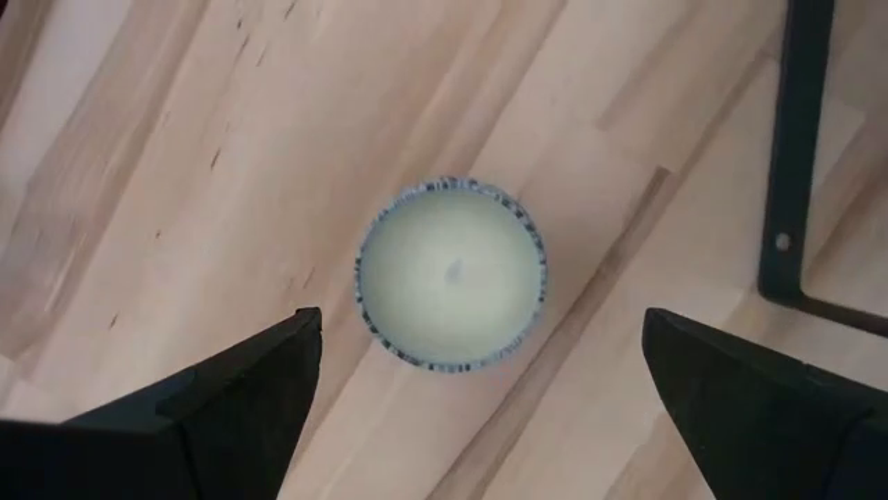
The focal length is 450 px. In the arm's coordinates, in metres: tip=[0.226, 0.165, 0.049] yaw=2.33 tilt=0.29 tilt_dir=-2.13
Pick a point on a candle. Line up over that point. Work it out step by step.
Candle: at (451, 257)
Spot straight below the gripper: (488, 309)
Gap right in the picture ≈ -0.011 m
Gap up in the picture ≈ 0.016 m
Picture right, in the arm's axes = (cos(yaw), sin(yaw)) = (cos(2.33), sin(2.33)) = (-0.688, 0.725)
Picture up, in the arm's axes = (-sin(yaw), cos(yaw)) = (-0.725, -0.688)
Move = gap right * picture right + gap up * picture up = -0.011 * (-0.688, 0.725) + 0.016 * (-0.725, -0.688) = (-0.004, -0.019) m
Goal = tip + move = (0.226, 0.165) + (-0.004, -0.019) = (0.222, 0.146) m
Distance to move = sqrt((-0.004)^2 + (-0.019)^2) = 0.019 m
Lined up already (within 0.02 m)? 0.019 < 0.02, so yes
